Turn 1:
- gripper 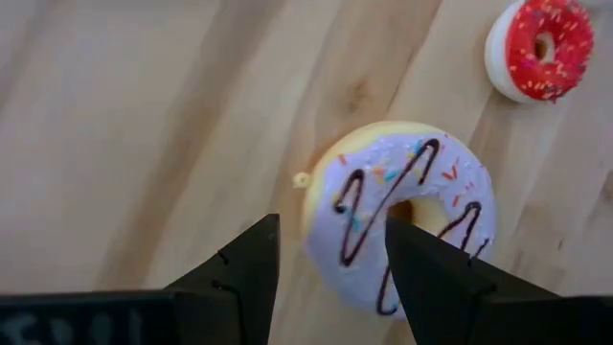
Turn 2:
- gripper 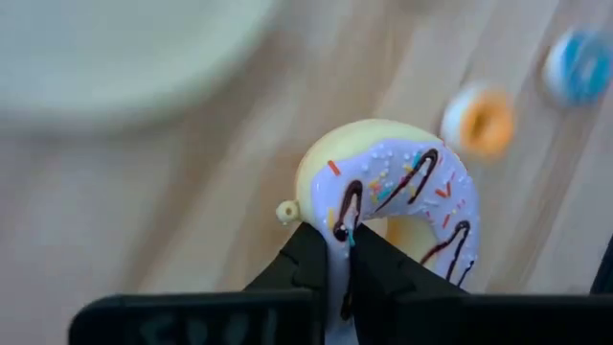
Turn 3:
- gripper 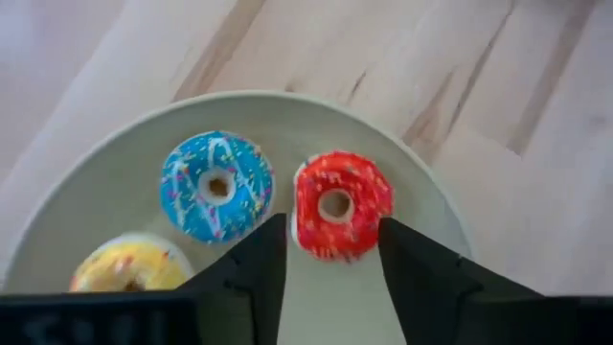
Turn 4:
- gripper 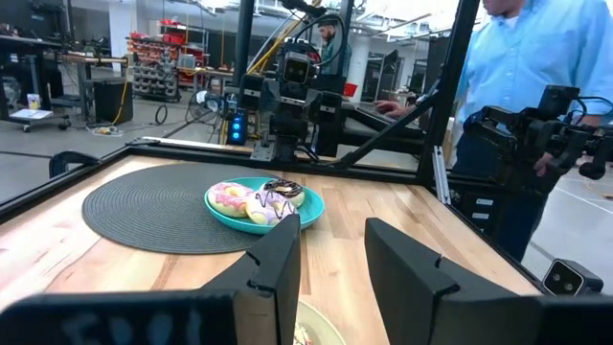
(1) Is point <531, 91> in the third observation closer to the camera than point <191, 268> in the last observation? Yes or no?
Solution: Yes.
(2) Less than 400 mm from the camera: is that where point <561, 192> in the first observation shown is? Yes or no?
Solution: Yes.
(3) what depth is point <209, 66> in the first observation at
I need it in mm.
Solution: 127 mm.
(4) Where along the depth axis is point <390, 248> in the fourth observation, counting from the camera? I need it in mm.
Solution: 81 mm.
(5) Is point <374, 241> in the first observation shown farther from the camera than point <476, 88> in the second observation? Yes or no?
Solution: No.
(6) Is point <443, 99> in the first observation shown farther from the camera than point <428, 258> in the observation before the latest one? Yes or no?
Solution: Yes.
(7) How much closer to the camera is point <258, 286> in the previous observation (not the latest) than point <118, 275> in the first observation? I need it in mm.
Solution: 67 mm.
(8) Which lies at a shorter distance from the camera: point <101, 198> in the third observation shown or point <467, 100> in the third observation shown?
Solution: Point <101, 198> in the third observation shown.
